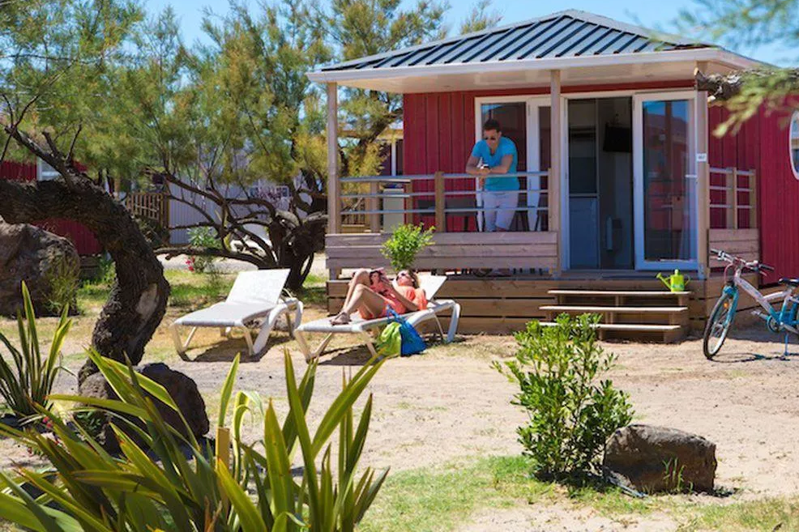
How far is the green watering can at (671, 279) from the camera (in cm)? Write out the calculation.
Edge pixels: (656, 277), (685, 277)
Physical span ≈ 29.6 cm
Span in the image = 685 - 656 = 29 px
Focal length ≈ 1180 px
Depth = focal length · physical span / span in the image = 1180 · 29.6 / 29 = 1204.4 cm
